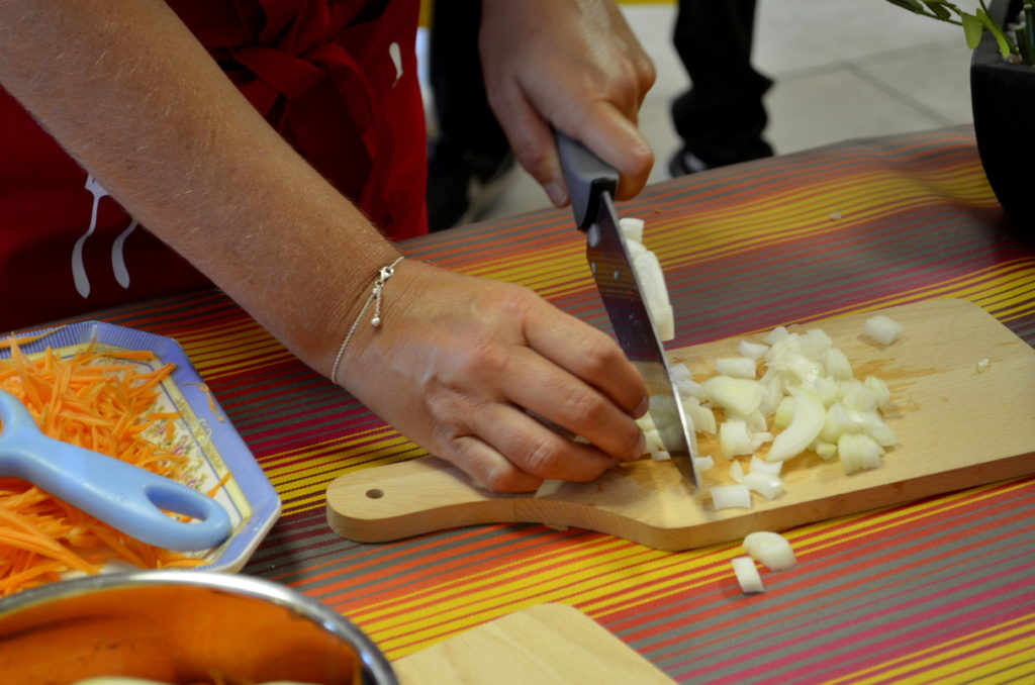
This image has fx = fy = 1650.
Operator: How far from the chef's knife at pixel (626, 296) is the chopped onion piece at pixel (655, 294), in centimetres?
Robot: Approximately 4.1 centimetres
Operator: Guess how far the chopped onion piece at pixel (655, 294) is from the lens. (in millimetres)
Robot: Approximately 908 millimetres
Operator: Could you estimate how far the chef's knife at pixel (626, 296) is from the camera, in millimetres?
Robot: Approximately 872 millimetres
